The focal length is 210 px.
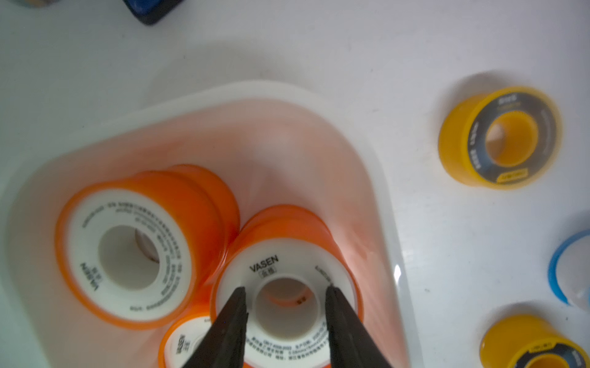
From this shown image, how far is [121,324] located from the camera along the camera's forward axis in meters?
0.102

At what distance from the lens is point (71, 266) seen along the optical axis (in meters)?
0.099

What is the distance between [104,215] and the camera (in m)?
0.094

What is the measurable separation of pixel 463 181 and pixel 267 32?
5.96 inches

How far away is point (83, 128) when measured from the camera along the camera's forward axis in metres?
0.142

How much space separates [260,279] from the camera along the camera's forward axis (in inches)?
3.71

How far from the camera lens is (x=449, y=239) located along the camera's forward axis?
0.465 ft

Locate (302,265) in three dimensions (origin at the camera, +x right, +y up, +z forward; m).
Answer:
(0.005, -0.035, 0.093)

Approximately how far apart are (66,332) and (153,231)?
2.65 inches

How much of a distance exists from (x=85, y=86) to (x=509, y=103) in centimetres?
26.0

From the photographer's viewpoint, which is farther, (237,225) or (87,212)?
(237,225)

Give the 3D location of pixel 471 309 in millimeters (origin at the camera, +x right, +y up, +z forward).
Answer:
(129, -87, 148)

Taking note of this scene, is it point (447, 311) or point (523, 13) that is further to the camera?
point (447, 311)

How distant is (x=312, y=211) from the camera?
140mm

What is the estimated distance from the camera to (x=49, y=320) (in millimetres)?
95

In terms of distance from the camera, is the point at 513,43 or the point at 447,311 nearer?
the point at 513,43

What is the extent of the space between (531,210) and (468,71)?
0.096m
